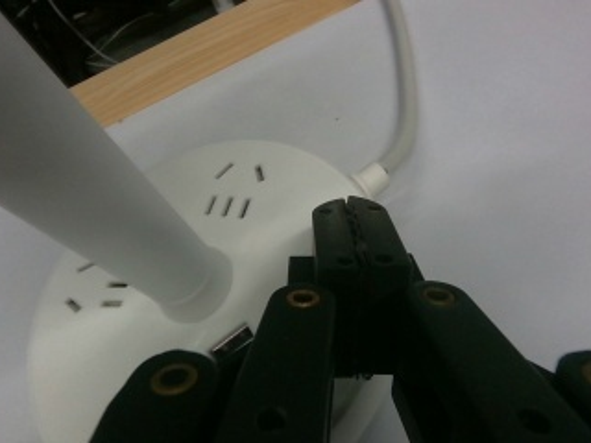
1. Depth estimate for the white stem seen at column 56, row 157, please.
Estimated at 7.0 cm.
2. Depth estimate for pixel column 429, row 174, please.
Estimated at 15.5 cm.
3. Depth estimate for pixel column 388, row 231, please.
Estimated at 9.0 cm.
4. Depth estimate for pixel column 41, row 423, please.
Estimated at 11.3 cm.
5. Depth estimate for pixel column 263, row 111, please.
Estimated at 19.9 cm.
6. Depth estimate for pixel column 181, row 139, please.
Estimated at 20.6 cm.
